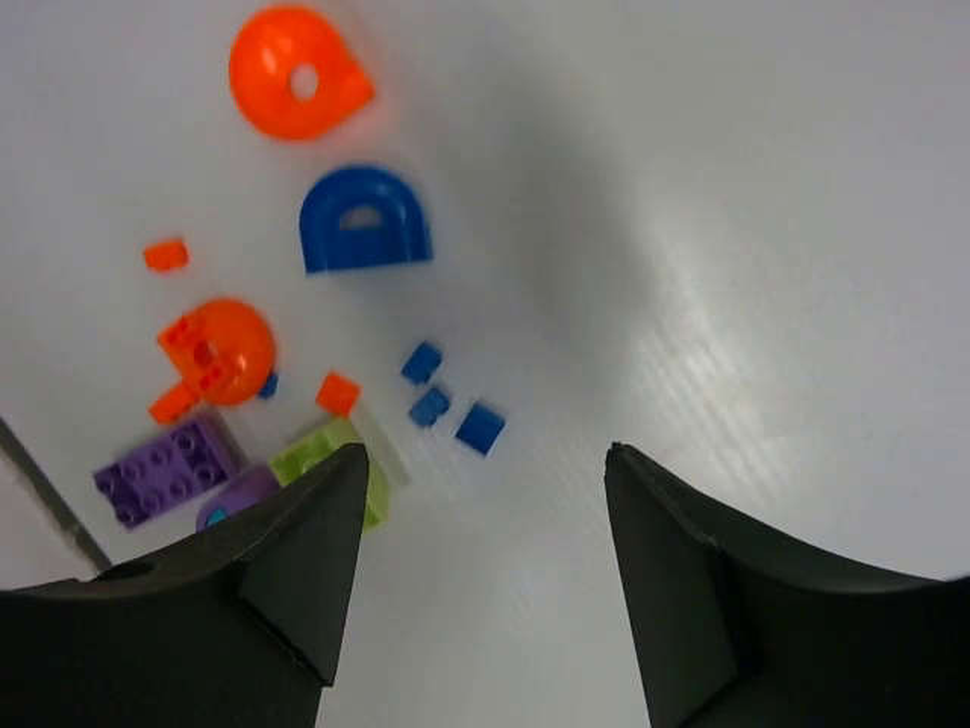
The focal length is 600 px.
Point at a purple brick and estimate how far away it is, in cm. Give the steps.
Position in the image: (162, 473)
Edges: (150, 442), (181, 503)
Size in pixels = sqrt((181 - 150)**2 + (503 - 442)**2) = 68 px
Actual size ~ 3.0 cm
Depth = focal length * actual size / size in pixels = 600 * 3.0 / 68 = 26.5 cm
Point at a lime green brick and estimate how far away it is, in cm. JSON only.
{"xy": [297, 455], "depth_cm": 24.7}
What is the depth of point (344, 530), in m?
0.126
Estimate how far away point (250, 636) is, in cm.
7.7
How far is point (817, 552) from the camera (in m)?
0.080
